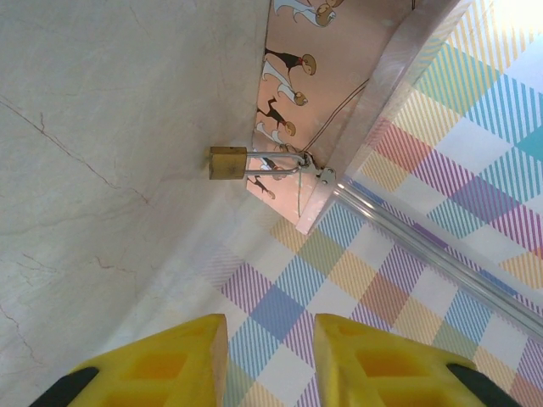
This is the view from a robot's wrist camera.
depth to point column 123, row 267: 10 inches
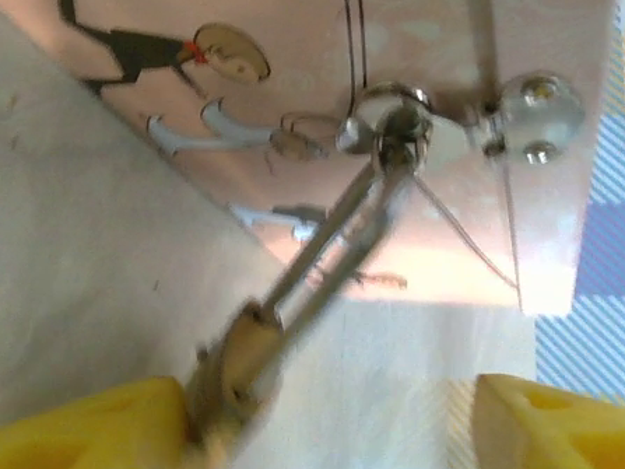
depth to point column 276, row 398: 7 inches
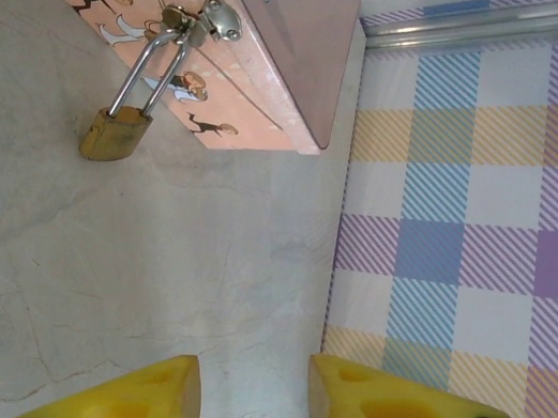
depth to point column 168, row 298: 11 inches
